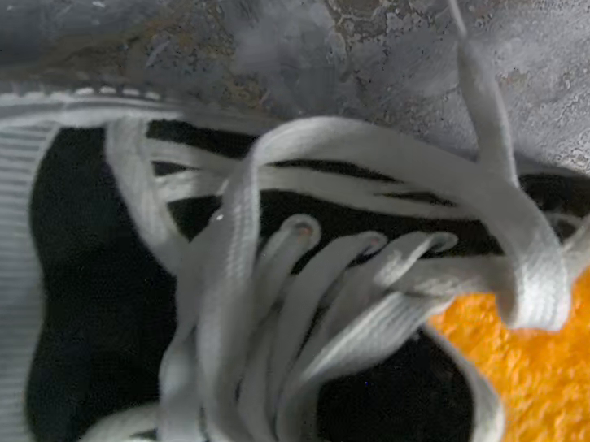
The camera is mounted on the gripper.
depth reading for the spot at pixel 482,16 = 20.4 centimetres.
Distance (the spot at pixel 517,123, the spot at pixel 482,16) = 4.3 centimetres.
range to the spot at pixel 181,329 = 14.1 centimetres.
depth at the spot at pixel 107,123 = 16.1 centimetres.
